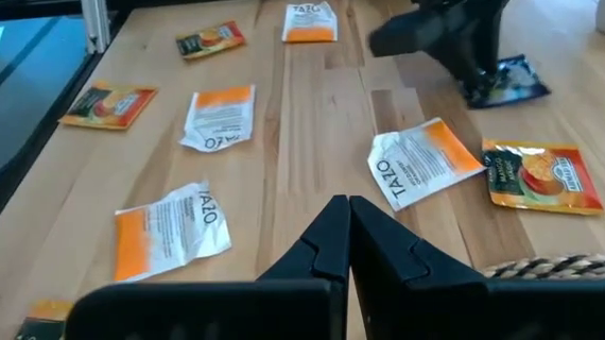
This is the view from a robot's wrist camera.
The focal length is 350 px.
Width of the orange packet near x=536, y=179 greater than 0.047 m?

Yes.

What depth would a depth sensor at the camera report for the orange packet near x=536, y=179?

0.256 m.

